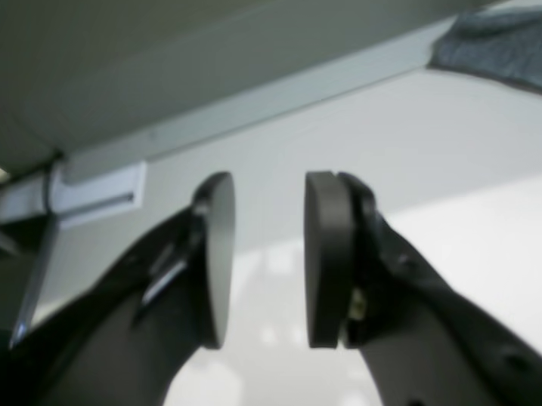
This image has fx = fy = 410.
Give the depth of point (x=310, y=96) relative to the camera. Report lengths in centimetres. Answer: 49.9 cm.
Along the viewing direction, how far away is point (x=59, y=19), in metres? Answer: 0.461 m.
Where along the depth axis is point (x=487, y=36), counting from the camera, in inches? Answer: 17.2 in.
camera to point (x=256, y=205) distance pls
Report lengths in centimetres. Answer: 44.1 cm.
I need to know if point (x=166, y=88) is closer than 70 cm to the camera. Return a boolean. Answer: True
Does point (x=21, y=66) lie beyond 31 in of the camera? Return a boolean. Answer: False
